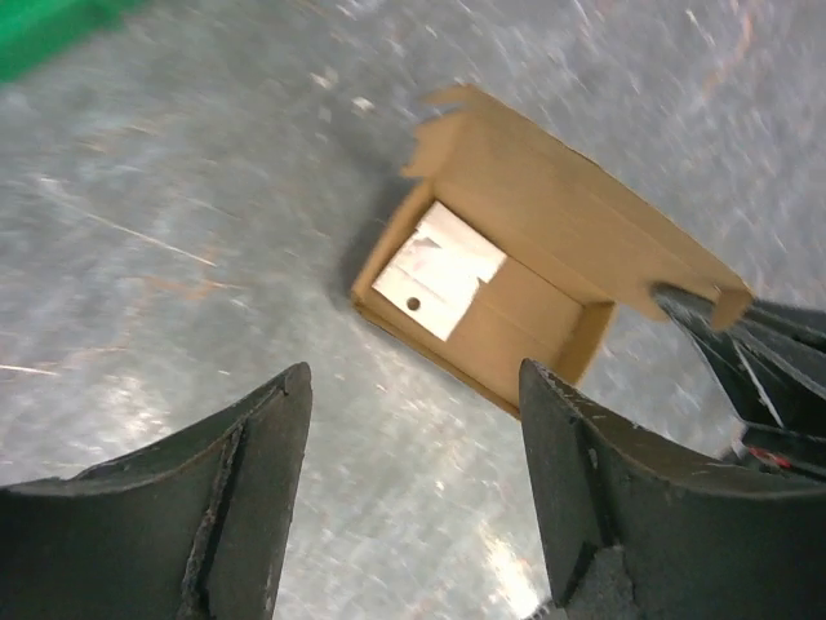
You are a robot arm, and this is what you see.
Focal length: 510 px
Q: Which side edge of the image, right or left, would the box at (586, 246) reach if pushed sideways along the longest route out?
[1] right [2] left
A: 2
Q: Once the photo is flipped top to bottom, which side of the frame holds the green plastic tray at (39, 29), left or right?
[1] left [2] right
A: 1
